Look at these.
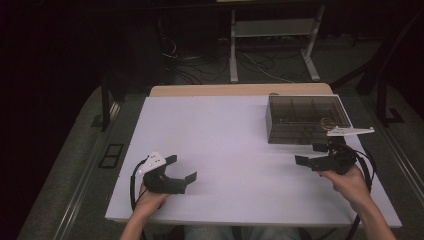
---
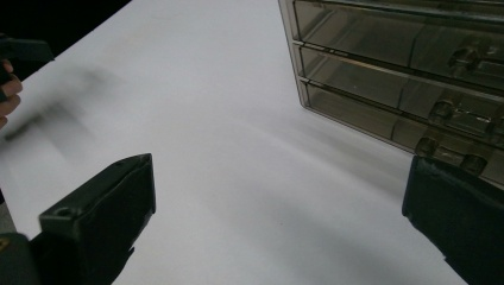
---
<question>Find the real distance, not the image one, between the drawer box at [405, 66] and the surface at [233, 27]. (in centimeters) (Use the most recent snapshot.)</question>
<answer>27.0</answer>
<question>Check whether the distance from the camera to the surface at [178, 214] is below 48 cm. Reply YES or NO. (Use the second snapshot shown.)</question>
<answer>YES</answer>
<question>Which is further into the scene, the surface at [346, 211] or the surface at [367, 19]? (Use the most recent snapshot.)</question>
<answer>surface at [346, 211]</answer>
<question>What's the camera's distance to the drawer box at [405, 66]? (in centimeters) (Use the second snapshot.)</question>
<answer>13.7</answer>
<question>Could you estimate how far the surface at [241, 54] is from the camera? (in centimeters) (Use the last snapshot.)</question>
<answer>31.5</answer>
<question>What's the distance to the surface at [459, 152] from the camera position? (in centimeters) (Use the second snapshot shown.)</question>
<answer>15.4</answer>
